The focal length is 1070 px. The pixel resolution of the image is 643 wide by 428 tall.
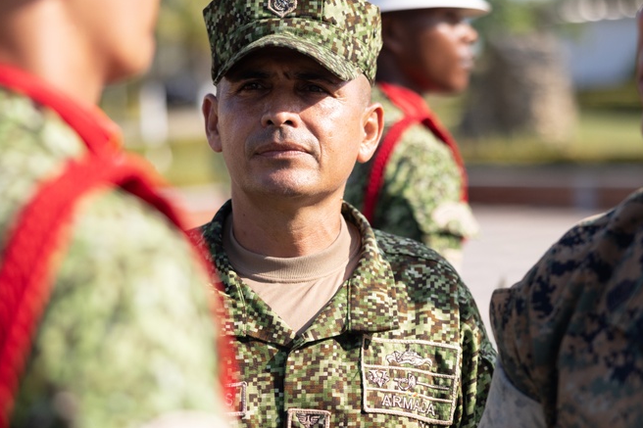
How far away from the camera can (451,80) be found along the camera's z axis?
168 inches

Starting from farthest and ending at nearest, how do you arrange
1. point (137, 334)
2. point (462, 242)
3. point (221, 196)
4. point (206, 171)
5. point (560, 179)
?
point (206, 171) > point (221, 196) > point (560, 179) > point (462, 242) > point (137, 334)

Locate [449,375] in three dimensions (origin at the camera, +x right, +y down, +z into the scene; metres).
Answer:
(0.30, 0.38, 2.53)

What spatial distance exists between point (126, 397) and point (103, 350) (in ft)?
0.18

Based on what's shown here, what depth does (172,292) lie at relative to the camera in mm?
1221

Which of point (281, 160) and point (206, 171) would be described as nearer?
point (281, 160)

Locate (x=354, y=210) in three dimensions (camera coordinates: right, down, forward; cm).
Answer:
(9, -1, 280)

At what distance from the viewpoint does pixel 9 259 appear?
1173 millimetres

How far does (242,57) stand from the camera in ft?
8.53

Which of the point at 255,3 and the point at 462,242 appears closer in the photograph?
the point at 255,3

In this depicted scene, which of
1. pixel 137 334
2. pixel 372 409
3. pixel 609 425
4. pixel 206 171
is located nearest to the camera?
pixel 137 334

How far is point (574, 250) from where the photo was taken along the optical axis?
1.91 meters

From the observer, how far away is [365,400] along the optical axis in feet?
8.03

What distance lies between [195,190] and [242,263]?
1706 centimetres

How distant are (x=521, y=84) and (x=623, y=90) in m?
13.2

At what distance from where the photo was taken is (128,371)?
1155 millimetres

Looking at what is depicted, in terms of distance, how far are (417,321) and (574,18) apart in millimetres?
35936

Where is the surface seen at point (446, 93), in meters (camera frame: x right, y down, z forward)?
(0.52, -0.50, 4.44)

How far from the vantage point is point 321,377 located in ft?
8.08

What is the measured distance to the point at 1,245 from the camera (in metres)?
1.19

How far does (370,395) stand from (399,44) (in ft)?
7.10

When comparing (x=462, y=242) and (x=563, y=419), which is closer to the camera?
(x=563, y=419)

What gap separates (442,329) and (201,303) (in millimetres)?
1373
